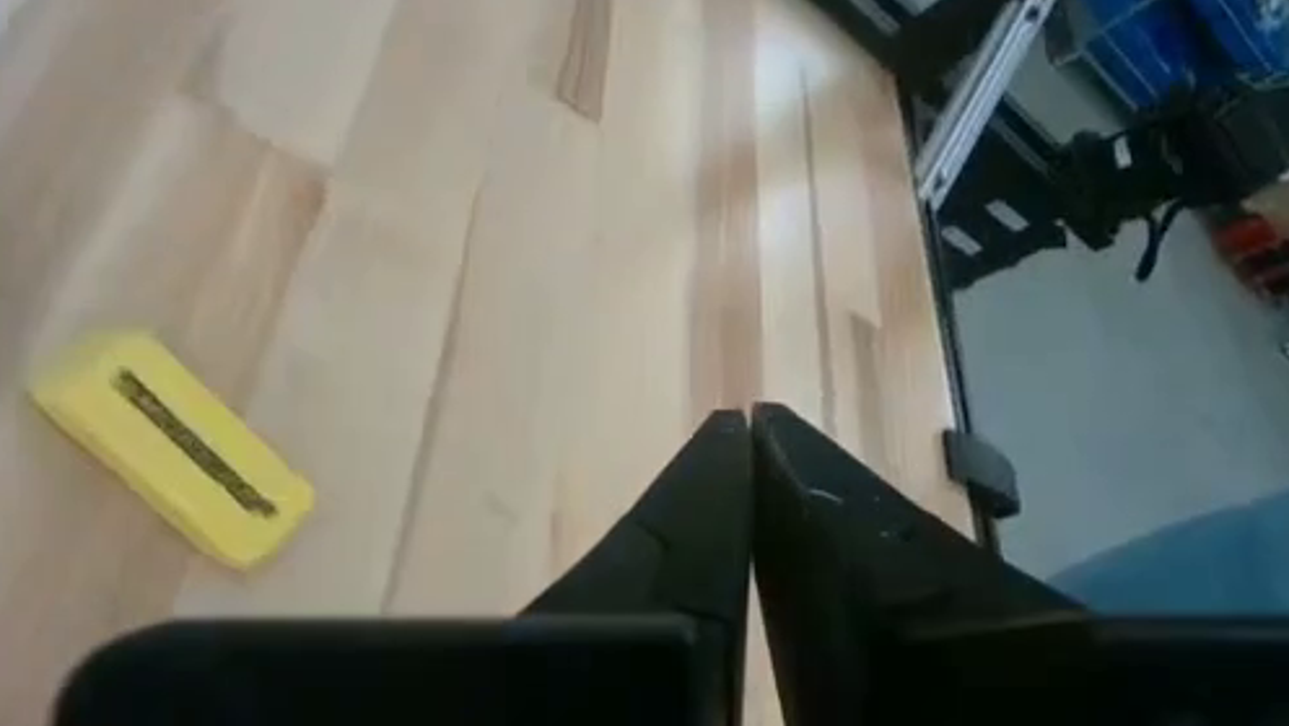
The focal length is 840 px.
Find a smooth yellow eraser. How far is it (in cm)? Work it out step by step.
Location: (120, 395)
Opposite edges: (72, 349), (278, 544)
Size in pixels = sqrt((278 - 72)^2 + (544 - 349)^2) = 284 px
Real size: about 6.0 cm
Distance from the camera = focal length * real size / size in pixels = 840 * 6.0 / 284 = 17.7 cm
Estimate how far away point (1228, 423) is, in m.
3.328
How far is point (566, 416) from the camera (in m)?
0.262
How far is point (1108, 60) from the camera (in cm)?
387.7
